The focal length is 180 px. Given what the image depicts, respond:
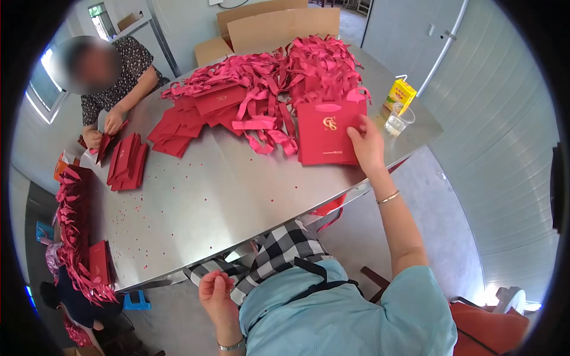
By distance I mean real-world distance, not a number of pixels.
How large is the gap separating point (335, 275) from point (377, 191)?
9.30 inches

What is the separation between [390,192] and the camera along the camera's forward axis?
322mm

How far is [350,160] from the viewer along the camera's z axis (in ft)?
1.293

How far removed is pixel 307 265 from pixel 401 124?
0.469m

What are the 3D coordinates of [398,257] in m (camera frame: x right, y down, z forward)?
(0.216, 0.137, 0.289)

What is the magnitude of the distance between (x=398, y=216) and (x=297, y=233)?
29.5 centimetres

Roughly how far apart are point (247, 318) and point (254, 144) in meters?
0.408

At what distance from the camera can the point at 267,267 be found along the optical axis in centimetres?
46.8

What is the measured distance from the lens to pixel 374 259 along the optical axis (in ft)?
3.378

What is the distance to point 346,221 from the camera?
3.702 feet

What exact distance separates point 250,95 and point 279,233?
1.266 feet

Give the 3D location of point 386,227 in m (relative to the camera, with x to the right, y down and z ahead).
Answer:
(0.203, 0.082, 0.327)

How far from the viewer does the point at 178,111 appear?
430 millimetres

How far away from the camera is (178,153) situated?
41.1 centimetres

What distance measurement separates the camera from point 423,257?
252 millimetres

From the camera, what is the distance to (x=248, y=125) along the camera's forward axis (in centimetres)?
39.8

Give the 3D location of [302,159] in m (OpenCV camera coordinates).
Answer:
(0.033, -0.062, 0.399)

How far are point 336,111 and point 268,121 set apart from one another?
15.7 centimetres
